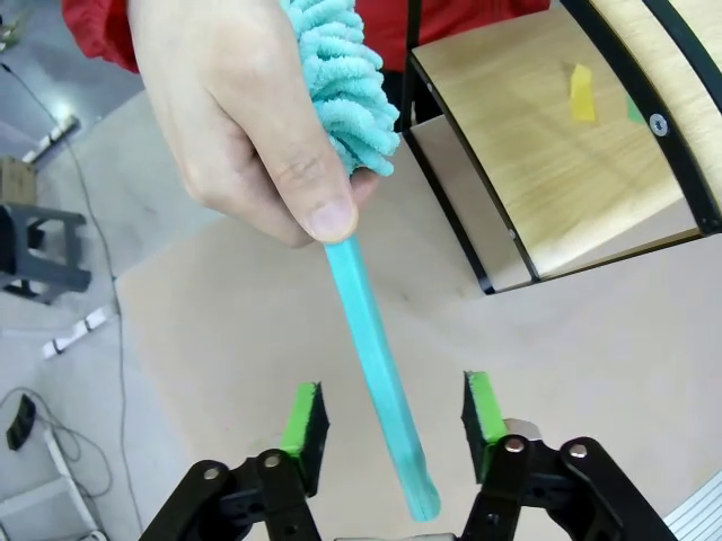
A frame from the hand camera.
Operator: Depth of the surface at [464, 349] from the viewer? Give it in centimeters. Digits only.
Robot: 41.8
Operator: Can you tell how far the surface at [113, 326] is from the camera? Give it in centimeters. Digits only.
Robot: 136.1
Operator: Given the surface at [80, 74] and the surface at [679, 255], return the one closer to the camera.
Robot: surface at [679, 255]
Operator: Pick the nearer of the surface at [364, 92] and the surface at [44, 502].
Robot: surface at [364, 92]
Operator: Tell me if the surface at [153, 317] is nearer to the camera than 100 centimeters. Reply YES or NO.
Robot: YES
